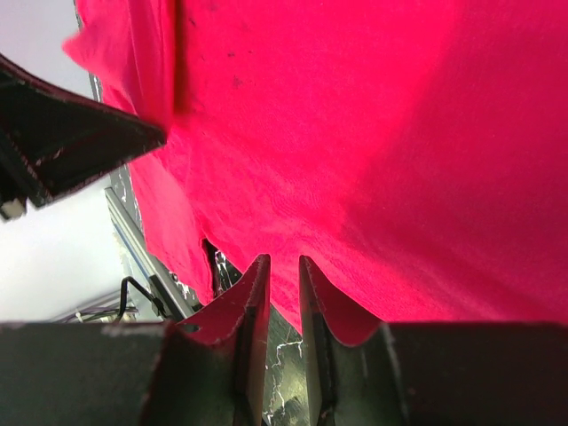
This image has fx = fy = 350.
Input: Give me the range from the camera to the point at <228, 40>. I need it in centimeters. Leave out the unit.
Output: 18
Input: How far off is the point at <163, 129> from the point at <414, 77>? I need it in centimeters. Leave out the unit.
Output: 18
Input: For this image, determine the depth of the point at <163, 129>. I need it in centimeters. Leave out the unit.
Output: 24
Input: What's the camera depth reading for the point at <467, 87>? I need it in centimeters. Leave out the unit.
Output: 10
Input: Need the farther of the point at <413, 233> and the point at <62, 64> from the camera.
Output: point at <62, 64>
Input: checking depth order, the point at <135, 239> or the point at <414, 77> nearer the camera?
Output: point at <414, 77>
